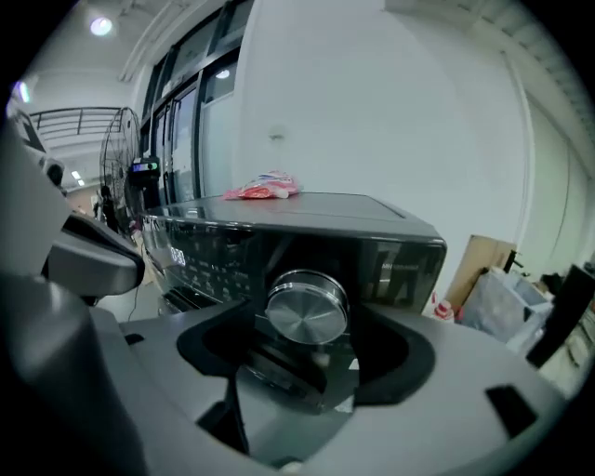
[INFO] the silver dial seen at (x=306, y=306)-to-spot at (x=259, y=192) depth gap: 25 cm
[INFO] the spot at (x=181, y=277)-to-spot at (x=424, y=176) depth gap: 45 cm
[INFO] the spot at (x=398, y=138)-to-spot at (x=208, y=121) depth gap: 68 cm
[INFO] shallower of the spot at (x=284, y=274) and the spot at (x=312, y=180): The spot at (x=284, y=274)
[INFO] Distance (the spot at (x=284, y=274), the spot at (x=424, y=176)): 90 cm
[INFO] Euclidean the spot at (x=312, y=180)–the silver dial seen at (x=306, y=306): 82 cm
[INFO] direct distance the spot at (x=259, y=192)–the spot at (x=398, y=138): 78 cm
